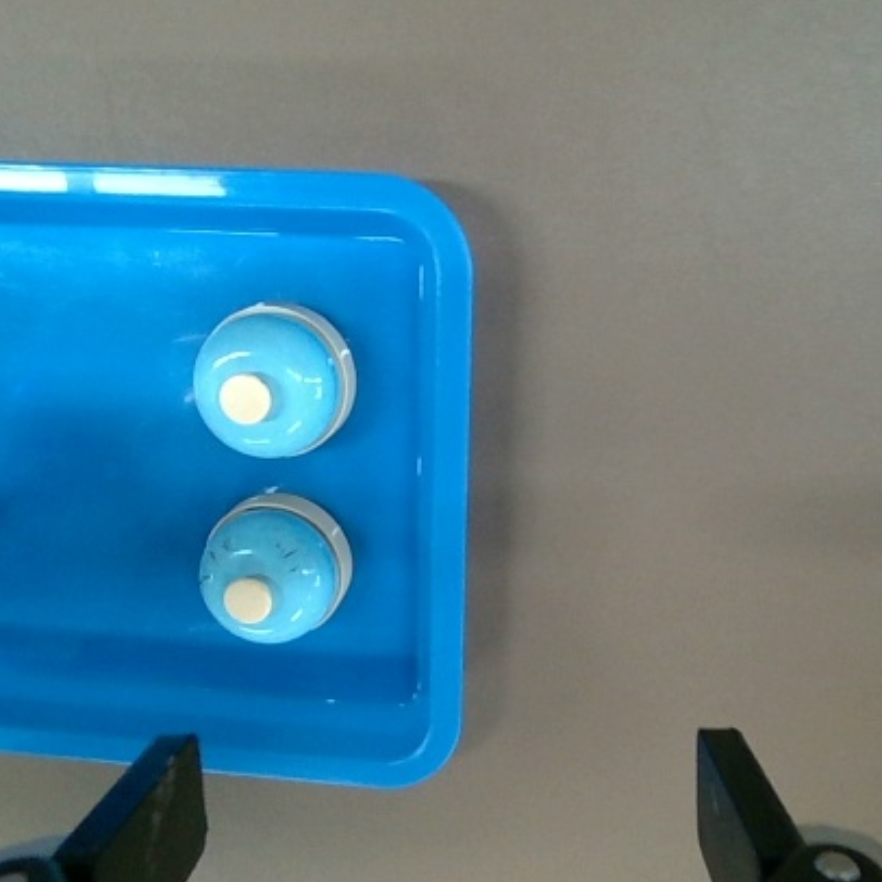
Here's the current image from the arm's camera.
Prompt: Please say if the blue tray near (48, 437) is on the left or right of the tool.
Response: Measured against the claw, the blue tray near (48, 437) lies left.

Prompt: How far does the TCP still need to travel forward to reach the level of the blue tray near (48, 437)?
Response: Depth-wise, along the approach, the blue tray near (48, 437) lies in front of the fingers by 22.0 centimetres.

